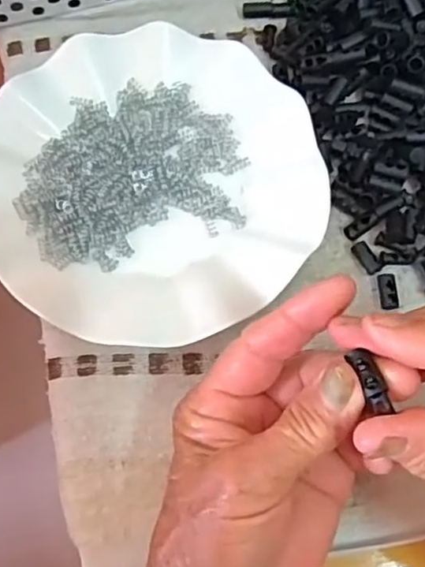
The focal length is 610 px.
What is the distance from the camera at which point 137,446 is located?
0.304 m

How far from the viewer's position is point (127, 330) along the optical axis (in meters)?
0.302

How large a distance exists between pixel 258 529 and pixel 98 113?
0.238m

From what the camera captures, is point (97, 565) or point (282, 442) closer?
point (282, 442)

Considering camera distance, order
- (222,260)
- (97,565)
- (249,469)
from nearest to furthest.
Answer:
(249,469), (97,565), (222,260)

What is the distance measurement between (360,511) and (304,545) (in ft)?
0.185

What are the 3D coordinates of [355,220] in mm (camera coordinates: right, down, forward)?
(78, -35, 342)

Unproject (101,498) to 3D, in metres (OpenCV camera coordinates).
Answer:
(-0.053, 0.103, 0.295)

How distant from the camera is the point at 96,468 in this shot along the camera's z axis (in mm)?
300

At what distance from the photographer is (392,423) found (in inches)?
8.49

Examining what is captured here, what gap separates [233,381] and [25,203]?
0.508ft

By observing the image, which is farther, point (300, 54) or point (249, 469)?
point (300, 54)

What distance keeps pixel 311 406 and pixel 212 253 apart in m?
0.122

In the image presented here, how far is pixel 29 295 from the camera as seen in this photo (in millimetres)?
304

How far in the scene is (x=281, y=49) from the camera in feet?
1.201

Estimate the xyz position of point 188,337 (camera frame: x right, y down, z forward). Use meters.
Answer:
(-0.012, 0.026, 0.301)

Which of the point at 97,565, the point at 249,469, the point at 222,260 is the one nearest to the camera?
the point at 249,469

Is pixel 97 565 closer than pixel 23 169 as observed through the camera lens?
Yes

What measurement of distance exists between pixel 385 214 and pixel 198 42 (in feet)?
0.480

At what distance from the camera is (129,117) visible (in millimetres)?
350

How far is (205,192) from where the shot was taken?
341 millimetres

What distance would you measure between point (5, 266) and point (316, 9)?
23.5 cm

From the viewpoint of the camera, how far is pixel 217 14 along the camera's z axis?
38.3cm
